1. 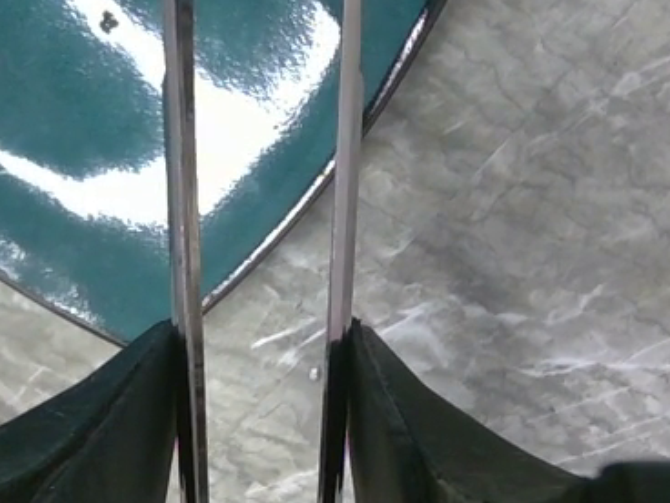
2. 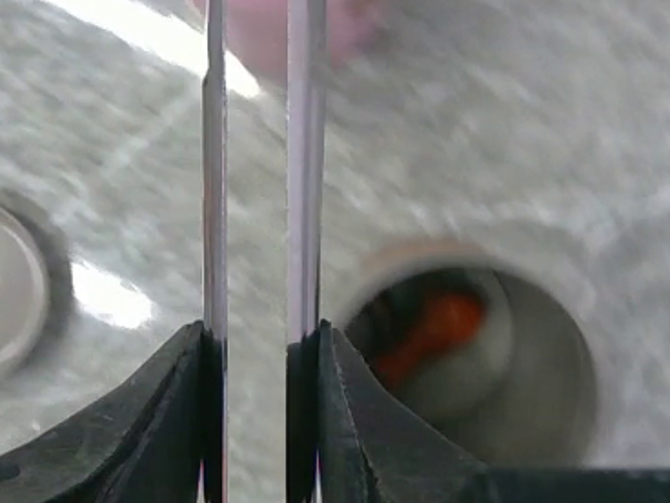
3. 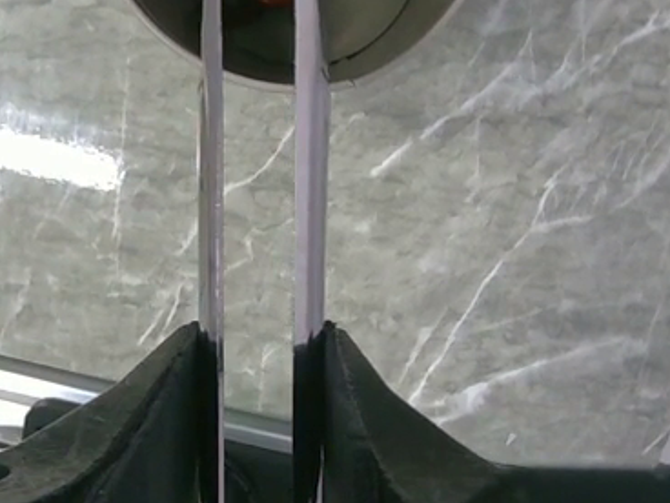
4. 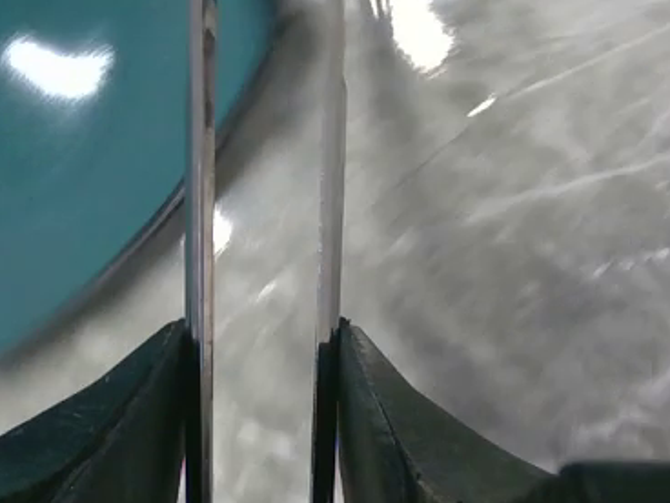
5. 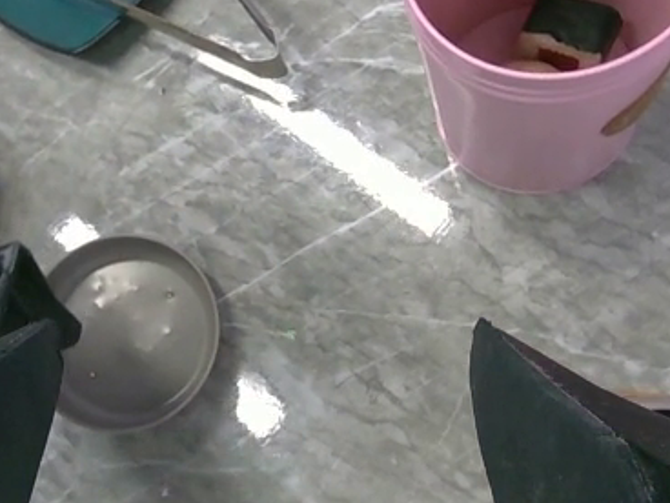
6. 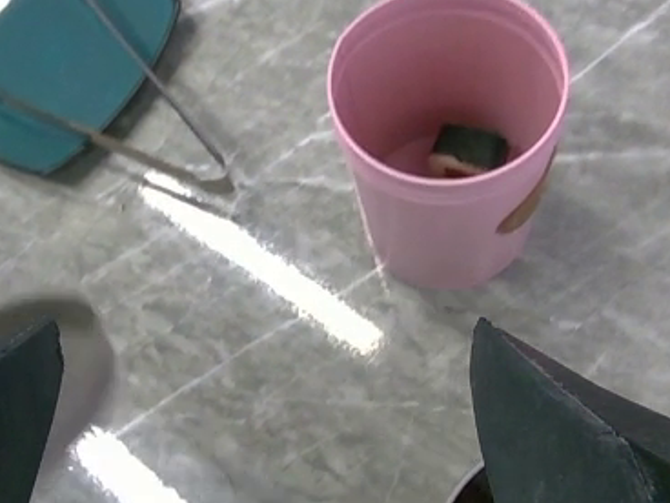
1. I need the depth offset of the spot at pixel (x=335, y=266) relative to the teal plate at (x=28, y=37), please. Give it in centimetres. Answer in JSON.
{"result_cm": -8.6}
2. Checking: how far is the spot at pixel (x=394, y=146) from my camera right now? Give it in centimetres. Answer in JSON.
{"result_cm": 45.5}
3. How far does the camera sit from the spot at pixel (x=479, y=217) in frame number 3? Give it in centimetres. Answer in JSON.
{"result_cm": 35.7}
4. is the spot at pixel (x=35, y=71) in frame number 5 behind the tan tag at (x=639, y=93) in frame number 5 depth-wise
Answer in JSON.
{"result": true}
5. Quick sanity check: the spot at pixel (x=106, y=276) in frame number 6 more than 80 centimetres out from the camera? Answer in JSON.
{"result": false}
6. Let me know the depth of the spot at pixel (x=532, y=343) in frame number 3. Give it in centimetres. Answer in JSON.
{"result_cm": 37.7}
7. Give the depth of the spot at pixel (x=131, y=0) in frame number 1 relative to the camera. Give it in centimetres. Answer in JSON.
{"result_cm": 18.6}
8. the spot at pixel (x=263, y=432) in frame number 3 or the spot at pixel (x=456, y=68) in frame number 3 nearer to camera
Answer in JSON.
{"result": "spot at pixel (x=456, y=68) in frame number 3"}
